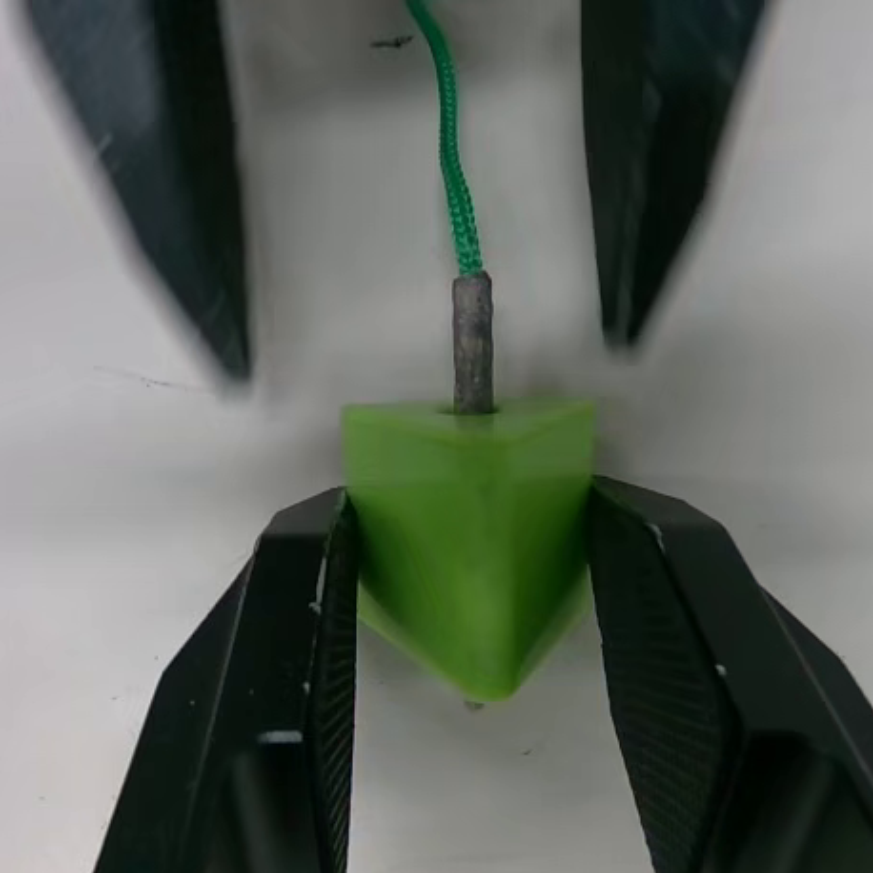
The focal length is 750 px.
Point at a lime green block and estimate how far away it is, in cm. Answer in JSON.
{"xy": [467, 504], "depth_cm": 7.6}
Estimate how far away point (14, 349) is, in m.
0.103
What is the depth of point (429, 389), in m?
0.099
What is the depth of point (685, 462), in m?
0.098
